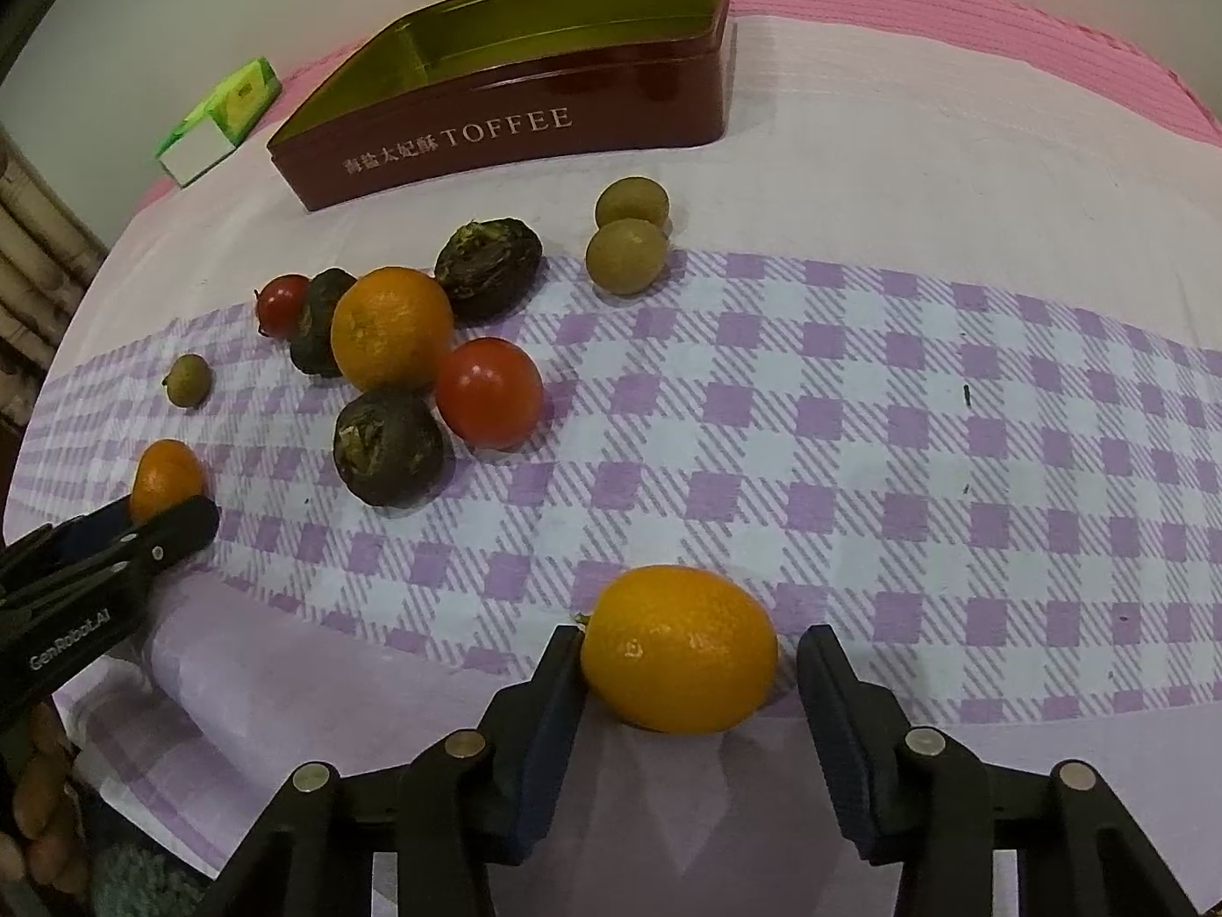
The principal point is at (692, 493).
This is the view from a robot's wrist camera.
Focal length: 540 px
Relative to the camera, where is the oval yellow-orange citrus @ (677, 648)? Axes are x right, y down, z forward; units are inches. -> (-0.1, 1.1, 4.0)
